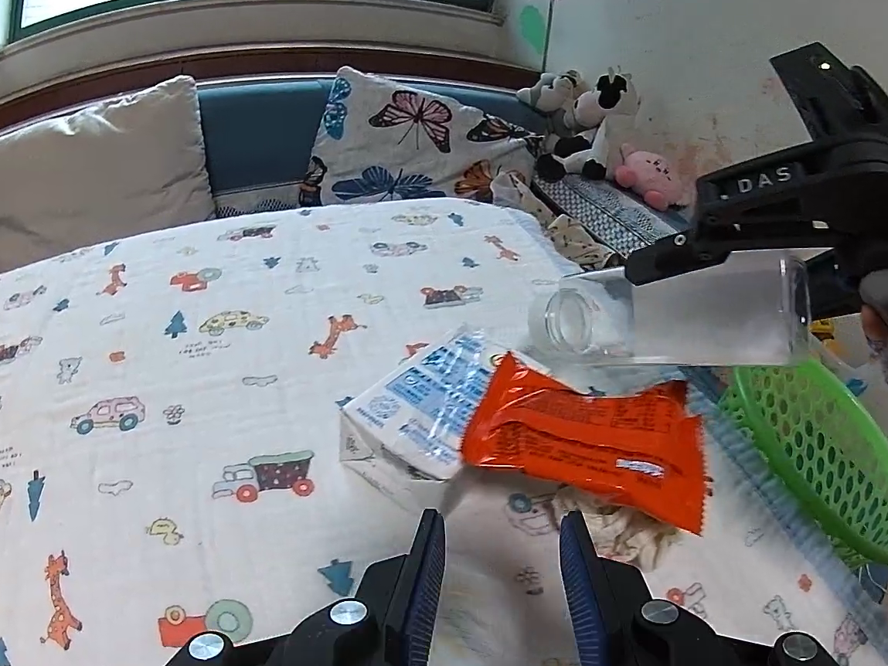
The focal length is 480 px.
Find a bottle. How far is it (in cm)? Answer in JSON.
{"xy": [741, 310], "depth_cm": 19.4}
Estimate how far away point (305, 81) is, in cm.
89.1
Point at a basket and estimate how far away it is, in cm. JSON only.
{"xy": [814, 435], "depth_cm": 48.6}
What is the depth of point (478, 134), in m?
1.08
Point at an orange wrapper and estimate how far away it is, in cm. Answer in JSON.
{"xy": [630, 450], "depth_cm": 19.8}
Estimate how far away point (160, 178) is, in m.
0.73
